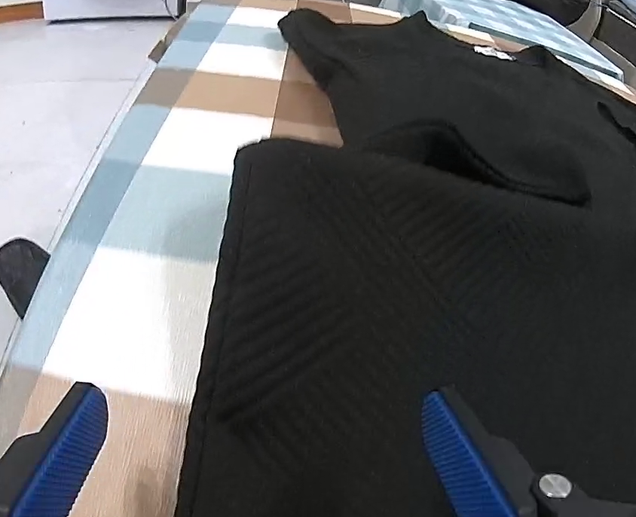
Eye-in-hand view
less depth (the surface at (x=237, y=310) vs the surface at (x=166, y=323))	the surface at (x=237, y=310)
less depth (the surface at (x=211, y=152) vs the surface at (x=315, y=309))	the surface at (x=315, y=309)
less depth (the surface at (x=454, y=1) vs the surface at (x=11, y=162))	the surface at (x=11, y=162)
the surface at (x=313, y=223) z distance from camera	198 millimeters
straight-line distance the surface at (x=11, y=162) to the surface at (x=237, y=310)	1239 millimeters
direct distance the surface at (x=313, y=223)–the surface at (x=315, y=309)	40 millimeters
estimated 3D distance, the surface at (x=166, y=323) to the surface at (x=454, y=1)	1452 millimeters
